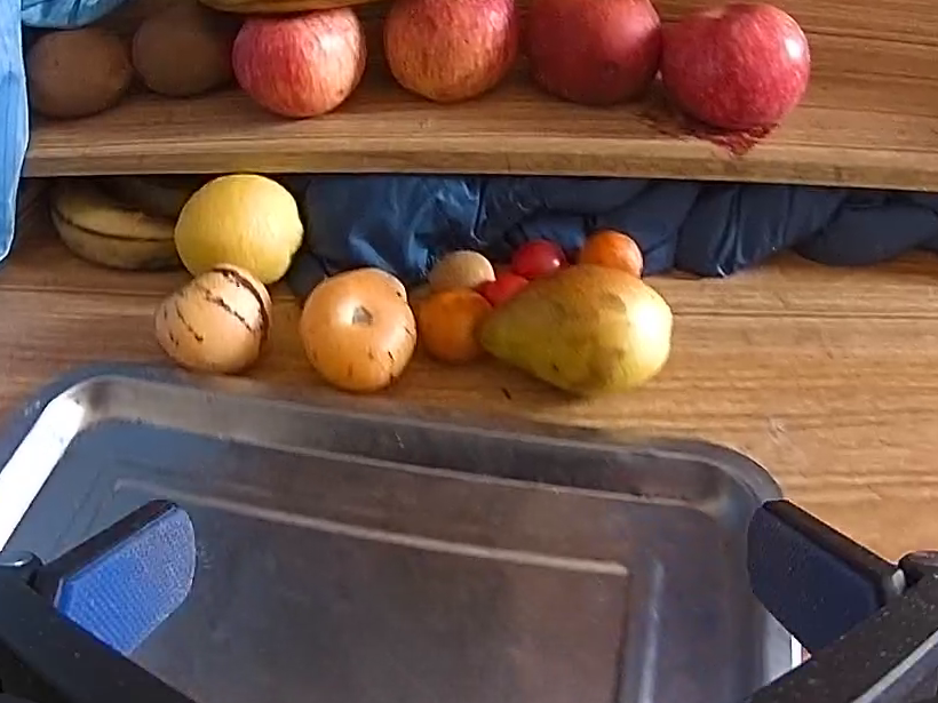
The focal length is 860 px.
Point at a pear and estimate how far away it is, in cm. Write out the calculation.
Location: (583, 327)
Edges: (513, 296), (665, 361)
Size in the image = √((665 - 513)² + (361 - 296)²) = 165 px
Physical size ≈ 6.5 cm
Depth = focal length · physical size / size in the image = 860 · 6.5 / 165 = 33.9 cm
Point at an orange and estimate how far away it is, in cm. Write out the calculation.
Location: (450, 317)
Edges: (454, 290), (454, 362)
Size in the image = 362 - 290 = 72 px
Physical size ≈ 3.1 cm
Depth = focal length · physical size / size in the image = 860 · 3.1 / 72 = 37.0 cm
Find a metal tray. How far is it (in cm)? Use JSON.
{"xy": [399, 575], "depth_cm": 28.6}
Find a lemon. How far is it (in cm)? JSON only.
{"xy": [240, 220], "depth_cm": 39.3}
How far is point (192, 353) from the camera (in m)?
0.346
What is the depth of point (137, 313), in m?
0.409
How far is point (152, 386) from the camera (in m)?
0.344
